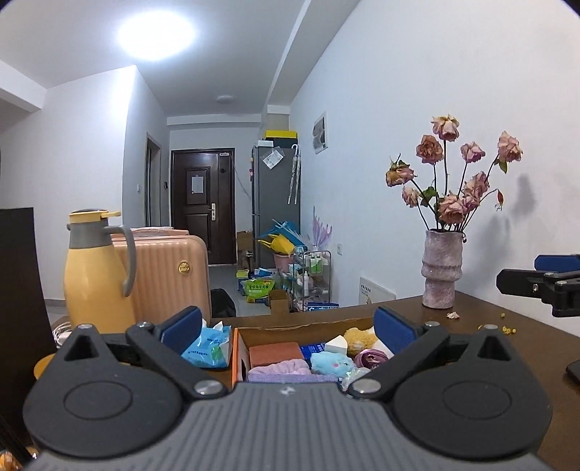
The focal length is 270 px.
1. Tell me if point (354, 138) is farther away than point (422, 436). (yes/no)
Yes
2. which is nearer, point (110, 146) or point (184, 440)
point (184, 440)
3. How far is point (155, 29) from where the picture was taken in mm? Number only.
1630
4. Which is the closer of the two, point (146, 313) or point (100, 319)?
point (100, 319)
5. How far does point (146, 313) sit from point (184, 440) in mm? Number only.
591
6. Give the 3D distance separating point (100, 319) and point (422, 436). Use mm. Number only.
486
